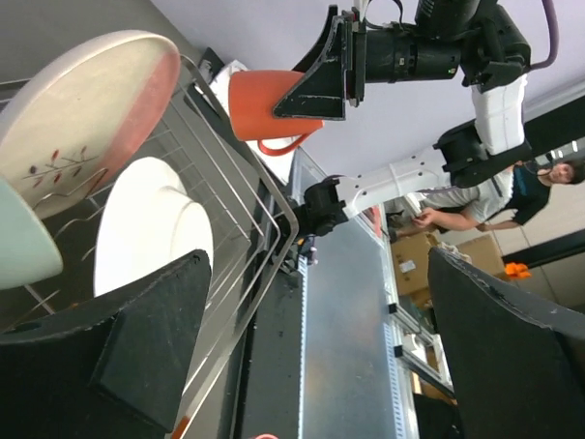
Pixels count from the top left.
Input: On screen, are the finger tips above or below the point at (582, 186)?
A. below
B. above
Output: A. below
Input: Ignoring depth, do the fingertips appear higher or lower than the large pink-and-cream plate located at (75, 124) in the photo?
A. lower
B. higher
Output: A. lower
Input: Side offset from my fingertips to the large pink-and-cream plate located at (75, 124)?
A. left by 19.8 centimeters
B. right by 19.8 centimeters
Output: A. left by 19.8 centimeters
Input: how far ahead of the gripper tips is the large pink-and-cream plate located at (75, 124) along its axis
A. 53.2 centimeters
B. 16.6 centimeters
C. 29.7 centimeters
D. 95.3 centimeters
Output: B. 16.6 centimeters
